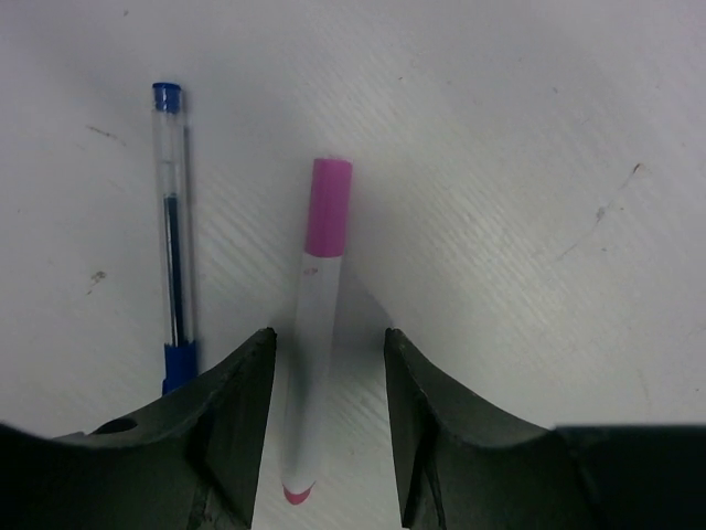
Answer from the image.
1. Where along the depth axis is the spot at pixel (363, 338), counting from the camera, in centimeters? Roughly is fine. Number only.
15
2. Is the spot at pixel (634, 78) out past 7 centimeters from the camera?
Yes.
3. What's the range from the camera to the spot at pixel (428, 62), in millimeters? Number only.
132
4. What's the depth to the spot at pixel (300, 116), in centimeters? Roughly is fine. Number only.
14
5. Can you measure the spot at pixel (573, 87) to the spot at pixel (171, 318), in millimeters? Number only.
151
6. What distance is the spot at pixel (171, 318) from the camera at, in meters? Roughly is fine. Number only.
0.15
